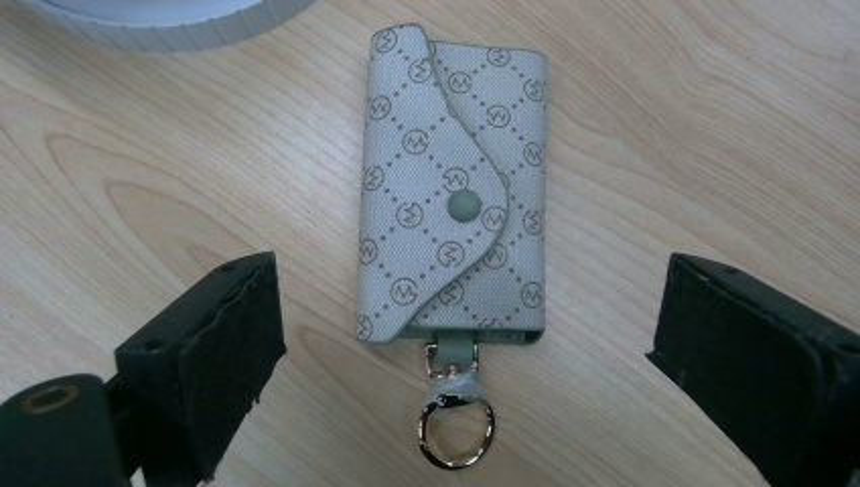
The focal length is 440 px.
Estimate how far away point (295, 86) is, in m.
0.169
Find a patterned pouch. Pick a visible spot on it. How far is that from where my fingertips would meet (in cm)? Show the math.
Where the fingertips would meet: at (464, 268), depth ~ 11.2 cm
Patterned pouch: at (453, 195), depth ~ 14.1 cm
Ahead = object depth - fingertip depth = 14.1 - 11.2 = 2.9 cm
Right of the fingertips ~ -0.1 cm
Down from the fingertips ~ -2.2 cm
Total distance = sqrt(ahead**2 + right**2 + down**2) = sqrt(2.9**2 + (-0.1)**2 + (-2.2)**2) = 3.6 cm
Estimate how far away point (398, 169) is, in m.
0.143
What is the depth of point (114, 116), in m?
0.164
